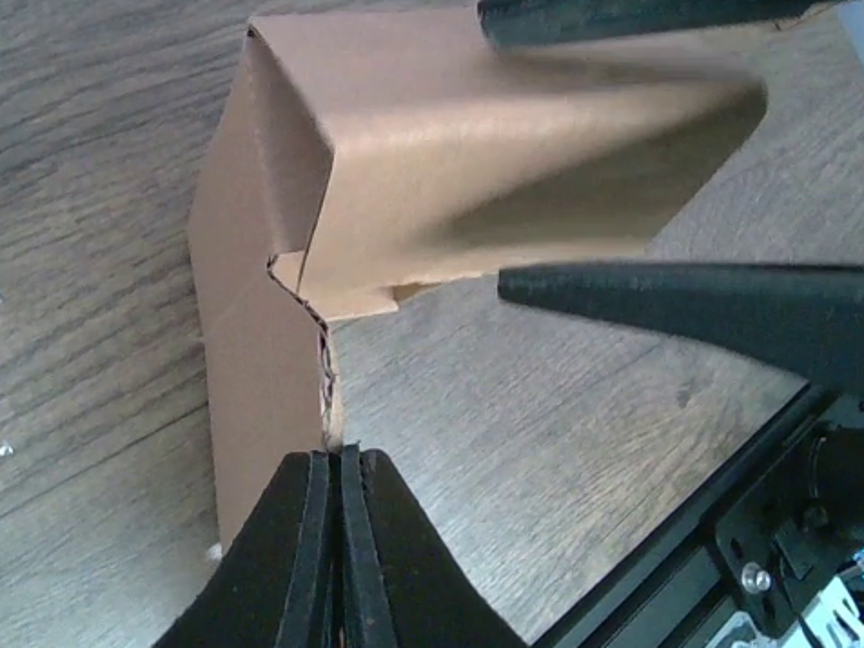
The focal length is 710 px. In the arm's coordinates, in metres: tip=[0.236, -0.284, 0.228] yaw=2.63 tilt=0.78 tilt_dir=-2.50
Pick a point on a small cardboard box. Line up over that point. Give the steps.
Small cardboard box: at (391, 158)
Where the gripper would land: (141, 446)
Offset right in the image: about 0.010 m
Offset up in the image: about 0.049 m
Image right, in the arm's axes = (cos(yaw), sin(yaw)) = (cos(2.63), sin(2.63)) = (-0.872, 0.490)
Image up, in the arm's axes = (-sin(yaw), cos(yaw)) = (-0.490, -0.872)
Move = offset right * image right + offset up * image up = 0.010 * (-0.872, 0.490) + 0.049 * (-0.490, -0.872) = (-0.033, -0.038) m
Target = tip + move = (0.236, -0.284) + (-0.033, -0.038) = (0.203, -0.322) m
Length of the move = sqrt((-0.033)^2 + (-0.038)^2) = 0.050 m
Already lined up (within 0.02 m)? 0.050 >= 0.02, so no
